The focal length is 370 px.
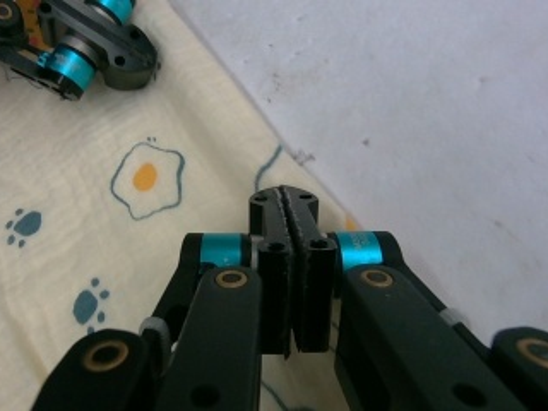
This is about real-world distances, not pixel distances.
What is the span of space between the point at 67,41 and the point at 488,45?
13.3 cm

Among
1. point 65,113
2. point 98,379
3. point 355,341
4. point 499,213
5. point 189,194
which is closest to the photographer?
point 98,379

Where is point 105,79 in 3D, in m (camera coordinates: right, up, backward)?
(-0.066, 0.049, -0.139)

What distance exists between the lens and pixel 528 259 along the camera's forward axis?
9.4 centimetres

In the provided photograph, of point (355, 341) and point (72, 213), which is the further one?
point (72, 213)

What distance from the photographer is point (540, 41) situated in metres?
0.110

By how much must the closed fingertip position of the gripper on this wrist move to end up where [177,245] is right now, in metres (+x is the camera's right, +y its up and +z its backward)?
(-0.030, -0.005, -0.006)

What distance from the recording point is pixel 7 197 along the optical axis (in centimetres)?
14.7

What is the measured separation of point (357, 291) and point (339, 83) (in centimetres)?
7.8

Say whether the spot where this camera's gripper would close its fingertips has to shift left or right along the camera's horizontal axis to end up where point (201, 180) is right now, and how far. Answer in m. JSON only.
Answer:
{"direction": "left", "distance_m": 0.023}

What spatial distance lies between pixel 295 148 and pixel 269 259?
0.053 m

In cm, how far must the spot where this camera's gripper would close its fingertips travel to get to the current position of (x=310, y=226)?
3.2

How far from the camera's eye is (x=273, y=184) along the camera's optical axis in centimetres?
11.6

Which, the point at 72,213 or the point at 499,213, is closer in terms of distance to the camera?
the point at 499,213

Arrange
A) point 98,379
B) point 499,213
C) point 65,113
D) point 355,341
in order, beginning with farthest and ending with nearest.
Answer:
point 65,113 > point 499,213 > point 355,341 > point 98,379

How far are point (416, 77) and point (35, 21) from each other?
0.414ft

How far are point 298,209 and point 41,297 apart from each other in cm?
10.2

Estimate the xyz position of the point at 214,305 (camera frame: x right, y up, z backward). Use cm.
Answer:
(-1.0, -1.7, -6.2)

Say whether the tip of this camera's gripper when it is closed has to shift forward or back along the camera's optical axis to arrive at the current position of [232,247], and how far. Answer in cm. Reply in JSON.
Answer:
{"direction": "back", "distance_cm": 2.9}

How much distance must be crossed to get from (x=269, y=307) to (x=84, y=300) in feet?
0.256

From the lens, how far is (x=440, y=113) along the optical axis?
11.0 cm

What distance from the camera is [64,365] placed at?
0.165 feet

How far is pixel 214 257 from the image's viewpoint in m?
0.082

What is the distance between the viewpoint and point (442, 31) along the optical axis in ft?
0.389

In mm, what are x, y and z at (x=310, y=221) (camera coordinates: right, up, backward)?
(8, -4, -84)

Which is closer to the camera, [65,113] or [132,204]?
[132,204]

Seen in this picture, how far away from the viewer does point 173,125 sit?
0.135 metres
